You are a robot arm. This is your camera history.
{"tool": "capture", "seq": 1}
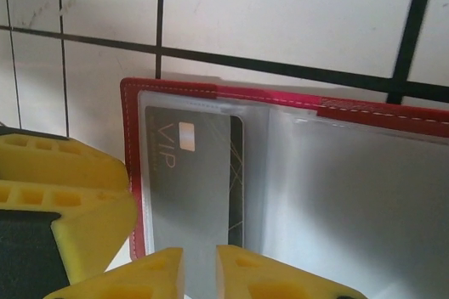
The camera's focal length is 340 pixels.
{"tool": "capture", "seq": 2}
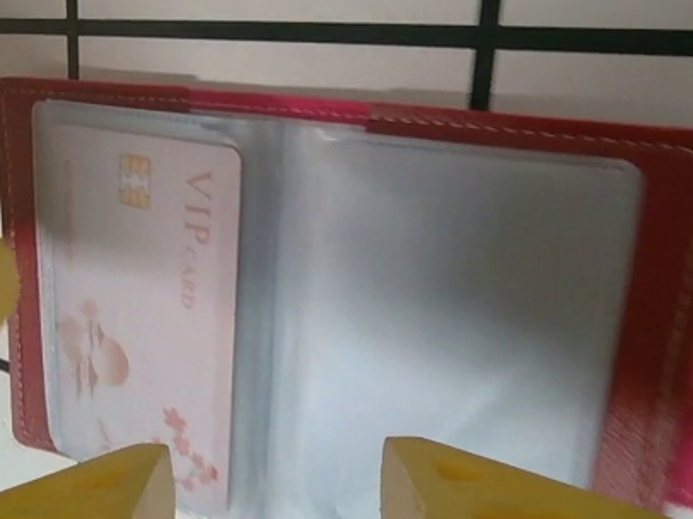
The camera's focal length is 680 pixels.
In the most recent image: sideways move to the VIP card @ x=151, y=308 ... 28 mm left
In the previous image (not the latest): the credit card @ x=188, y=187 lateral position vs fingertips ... 4 mm left
